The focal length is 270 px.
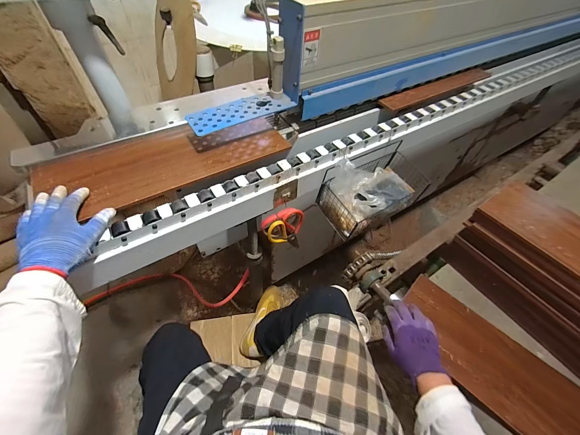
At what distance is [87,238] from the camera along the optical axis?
15.73 inches

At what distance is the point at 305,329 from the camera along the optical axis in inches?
22.00

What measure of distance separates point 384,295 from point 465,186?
1887mm

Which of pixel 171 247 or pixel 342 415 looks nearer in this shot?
pixel 342 415

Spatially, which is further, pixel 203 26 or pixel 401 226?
pixel 401 226

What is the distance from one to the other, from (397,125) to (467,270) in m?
0.41

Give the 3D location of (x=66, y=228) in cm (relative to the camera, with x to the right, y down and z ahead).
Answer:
(-32.9, 1.6, 39.0)

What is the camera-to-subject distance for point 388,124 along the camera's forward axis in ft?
2.27

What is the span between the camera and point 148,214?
464mm

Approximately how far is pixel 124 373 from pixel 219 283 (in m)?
0.54

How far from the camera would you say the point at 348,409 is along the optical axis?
0.45 m

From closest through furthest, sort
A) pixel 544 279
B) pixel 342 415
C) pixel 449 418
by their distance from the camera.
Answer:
pixel 449 418
pixel 342 415
pixel 544 279

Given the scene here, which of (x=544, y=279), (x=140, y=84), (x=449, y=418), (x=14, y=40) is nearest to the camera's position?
(x=449, y=418)

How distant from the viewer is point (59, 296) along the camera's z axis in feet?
1.15

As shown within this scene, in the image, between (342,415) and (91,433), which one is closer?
(342,415)

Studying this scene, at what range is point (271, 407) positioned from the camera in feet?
1.44

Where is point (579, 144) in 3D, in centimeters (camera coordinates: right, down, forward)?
(132.3, -33.4, 121.1)

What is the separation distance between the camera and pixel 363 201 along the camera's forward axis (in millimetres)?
638

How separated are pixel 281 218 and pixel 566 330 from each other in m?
0.63

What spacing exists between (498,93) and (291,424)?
1.13 meters

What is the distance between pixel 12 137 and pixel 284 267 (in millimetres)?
1711

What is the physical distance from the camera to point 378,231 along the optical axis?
1.57 meters

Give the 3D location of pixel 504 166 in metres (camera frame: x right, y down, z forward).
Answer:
(1.810, -0.431, 2.244)
